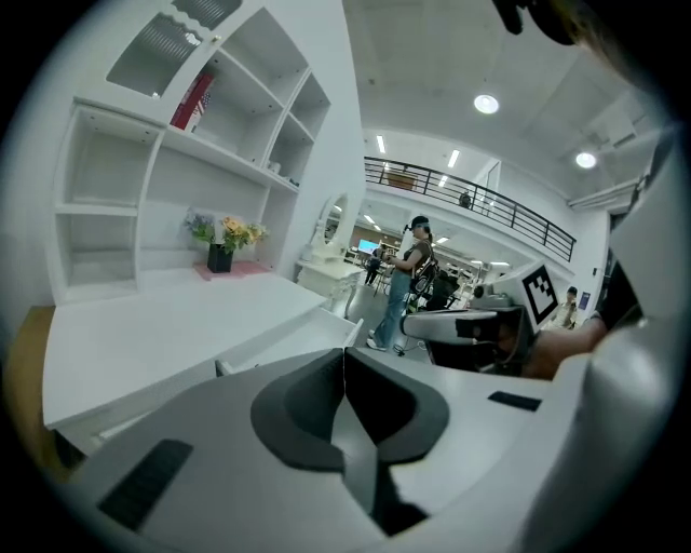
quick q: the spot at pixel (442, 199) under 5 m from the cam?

Yes

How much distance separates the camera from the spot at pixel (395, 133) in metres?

3.99 m

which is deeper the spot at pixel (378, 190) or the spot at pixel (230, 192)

The spot at pixel (378, 190)

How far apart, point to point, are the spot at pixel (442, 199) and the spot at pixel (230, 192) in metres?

4.66 m

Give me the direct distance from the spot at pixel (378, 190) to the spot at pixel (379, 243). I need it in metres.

1.64 m

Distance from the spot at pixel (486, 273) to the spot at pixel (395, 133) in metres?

5.45 m

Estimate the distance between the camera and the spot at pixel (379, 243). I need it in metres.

5.08 m

